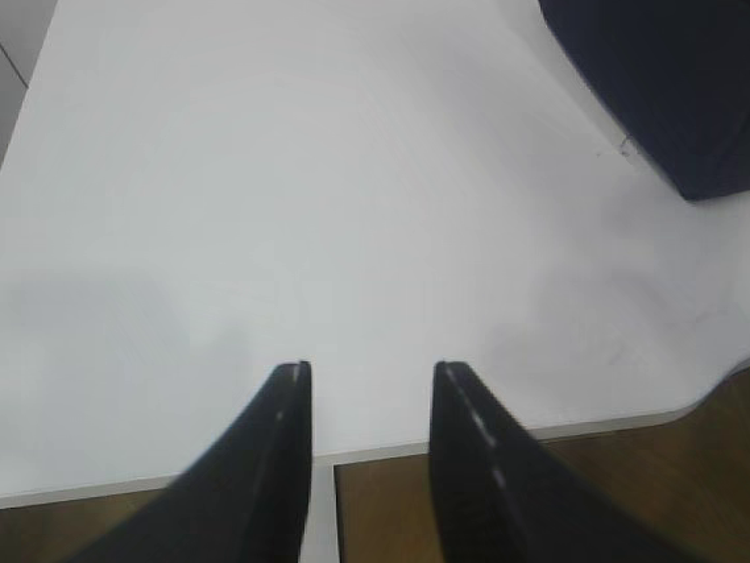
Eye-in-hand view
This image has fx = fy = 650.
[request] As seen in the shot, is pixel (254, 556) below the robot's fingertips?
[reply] Yes.
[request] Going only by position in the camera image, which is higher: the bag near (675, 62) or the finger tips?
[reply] In the camera image, the bag near (675, 62) appears higher than the finger tips.
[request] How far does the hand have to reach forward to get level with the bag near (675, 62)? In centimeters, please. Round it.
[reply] Looks like 28 cm.
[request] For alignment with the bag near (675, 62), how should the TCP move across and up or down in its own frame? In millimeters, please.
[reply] You'd move 173 mm to the right and 36 mm up.
